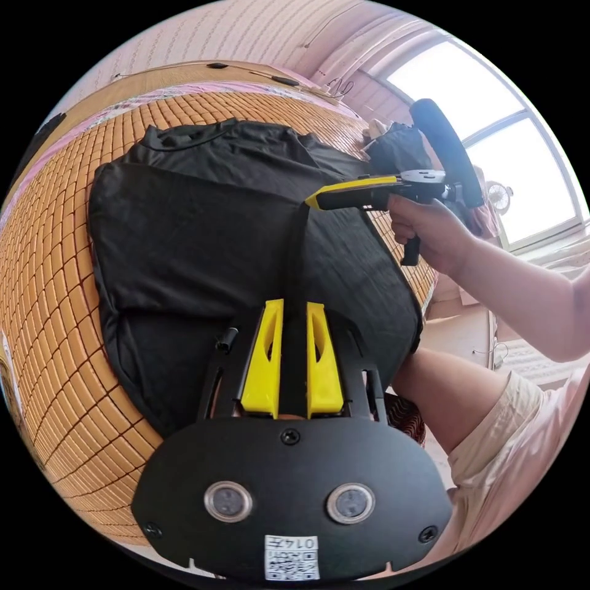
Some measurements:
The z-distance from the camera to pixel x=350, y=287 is 283 mm.
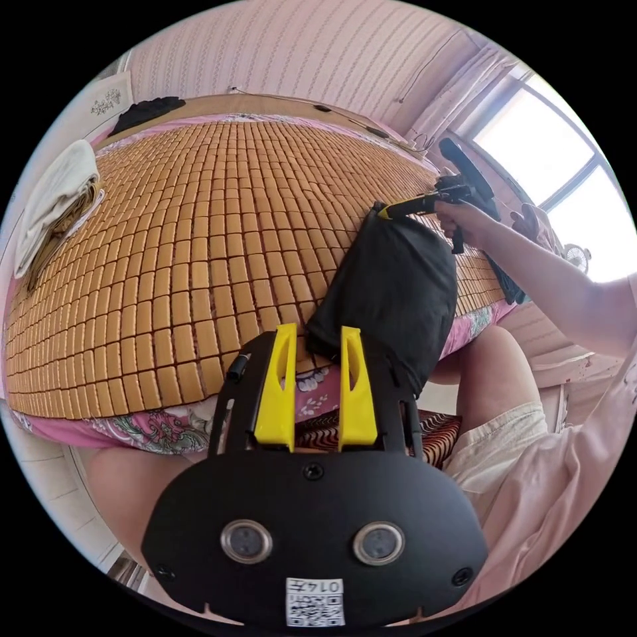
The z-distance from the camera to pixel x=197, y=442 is 179 mm.
